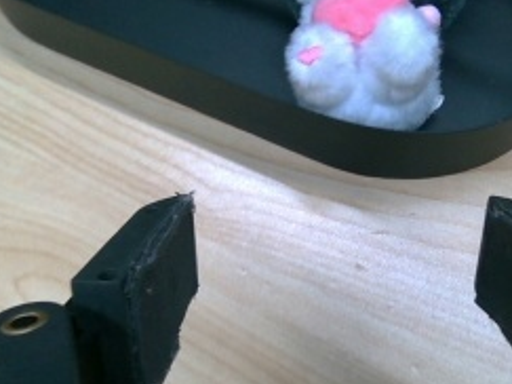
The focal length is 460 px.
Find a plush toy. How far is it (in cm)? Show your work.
Location: (365, 43)
Endpoints: (292, 36), (440, 44)
Size in pixels = √((440 - 292)² + (44 - 36)²) = 148 px
True size ≈ 4.7 cm
Depth = focal length × true size / size in pixels = 460 × 4.7 / 148 = 14.6 cm
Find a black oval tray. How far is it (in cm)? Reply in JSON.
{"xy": [175, 22], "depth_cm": 21.8}
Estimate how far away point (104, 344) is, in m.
0.070
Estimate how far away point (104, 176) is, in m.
0.182
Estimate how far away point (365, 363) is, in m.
0.147
